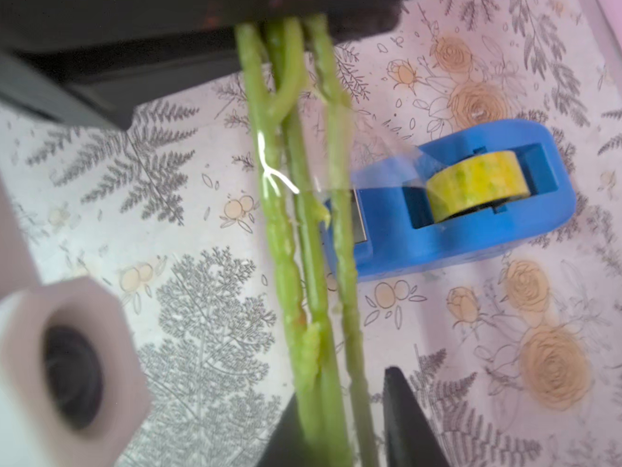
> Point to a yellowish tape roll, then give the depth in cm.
(476, 187), 12.3 cm
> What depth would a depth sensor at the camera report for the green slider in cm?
Green slider not visible
